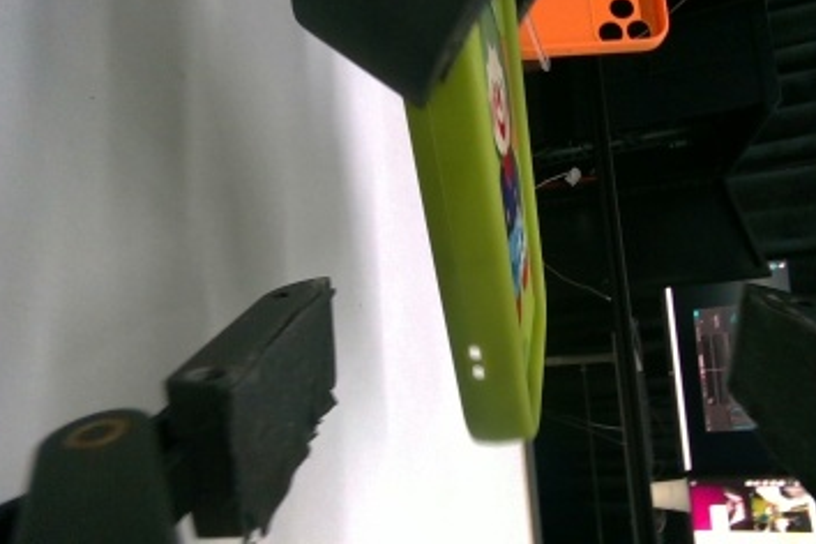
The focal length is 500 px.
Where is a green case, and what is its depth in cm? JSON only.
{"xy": [469, 130], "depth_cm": 7.6}
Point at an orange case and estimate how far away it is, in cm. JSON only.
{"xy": [588, 21], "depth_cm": 32.9}
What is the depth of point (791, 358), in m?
0.074
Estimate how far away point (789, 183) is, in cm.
158.2
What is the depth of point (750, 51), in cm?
115.1
